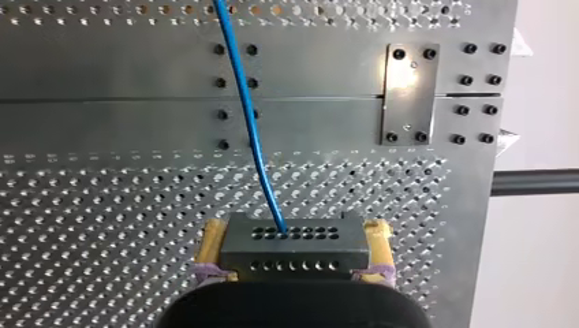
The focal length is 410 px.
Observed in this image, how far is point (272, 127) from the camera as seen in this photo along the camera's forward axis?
1.346 ft

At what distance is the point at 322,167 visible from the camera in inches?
16.83

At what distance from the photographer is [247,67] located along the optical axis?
0.392 meters

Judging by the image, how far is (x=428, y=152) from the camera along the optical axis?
16.96 inches

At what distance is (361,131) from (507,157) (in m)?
0.195

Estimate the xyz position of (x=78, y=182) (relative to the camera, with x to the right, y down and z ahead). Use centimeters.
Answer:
(-21.3, 0.7, 41.4)

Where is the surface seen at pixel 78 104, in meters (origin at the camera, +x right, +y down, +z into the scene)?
(-0.201, -0.067, 0.390)

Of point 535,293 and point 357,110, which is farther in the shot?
point 535,293

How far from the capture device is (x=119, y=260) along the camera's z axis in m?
0.441

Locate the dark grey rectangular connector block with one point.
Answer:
[292,257]

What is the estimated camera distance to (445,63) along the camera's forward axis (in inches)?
15.98

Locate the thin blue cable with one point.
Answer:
(247, 111)

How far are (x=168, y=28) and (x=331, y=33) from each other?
0.150 metres

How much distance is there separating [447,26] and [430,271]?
26.4cm

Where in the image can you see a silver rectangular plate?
[408,93]

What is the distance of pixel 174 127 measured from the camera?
40.3cm

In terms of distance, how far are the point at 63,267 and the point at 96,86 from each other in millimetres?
195

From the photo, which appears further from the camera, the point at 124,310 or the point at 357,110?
the point at 124,310

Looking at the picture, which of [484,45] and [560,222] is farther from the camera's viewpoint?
[560,222]

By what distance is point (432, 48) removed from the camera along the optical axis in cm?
39.5
